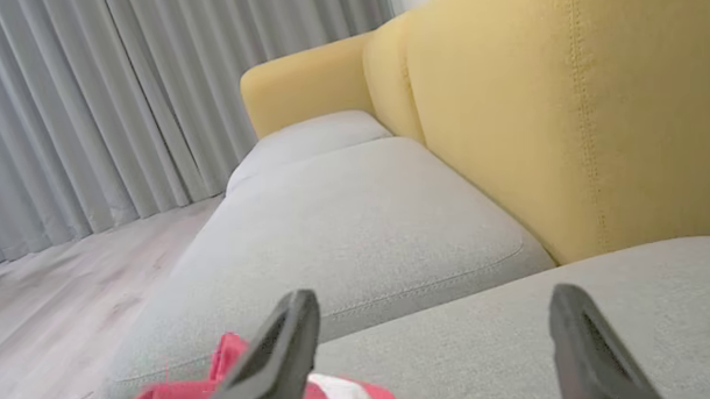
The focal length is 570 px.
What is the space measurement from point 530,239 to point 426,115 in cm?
87.2

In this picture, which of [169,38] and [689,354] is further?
[169,38]

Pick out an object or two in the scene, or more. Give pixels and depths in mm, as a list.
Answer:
- yellow backrest [611,64]: 560 mm

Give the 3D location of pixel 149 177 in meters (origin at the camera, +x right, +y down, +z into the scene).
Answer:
(-1.241, -0.124, 3.725)

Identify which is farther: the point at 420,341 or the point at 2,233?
the point at 2,233

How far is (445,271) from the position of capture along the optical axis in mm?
649

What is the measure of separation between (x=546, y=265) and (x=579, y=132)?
167 mm

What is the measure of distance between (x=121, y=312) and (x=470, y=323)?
183.5 cm

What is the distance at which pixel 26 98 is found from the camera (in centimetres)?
359.9

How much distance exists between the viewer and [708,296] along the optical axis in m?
0.369

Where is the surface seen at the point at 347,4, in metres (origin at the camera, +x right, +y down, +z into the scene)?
(-0.032, -1.155, 3.587)

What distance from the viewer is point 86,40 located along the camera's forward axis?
11.678ft

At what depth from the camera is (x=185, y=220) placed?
3.254 meters

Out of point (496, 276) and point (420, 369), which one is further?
point (496, 276)

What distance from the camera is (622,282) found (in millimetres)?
427

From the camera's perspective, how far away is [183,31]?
140.74 inches

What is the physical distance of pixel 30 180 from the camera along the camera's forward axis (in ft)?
12.096

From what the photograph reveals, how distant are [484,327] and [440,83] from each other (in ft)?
2.830
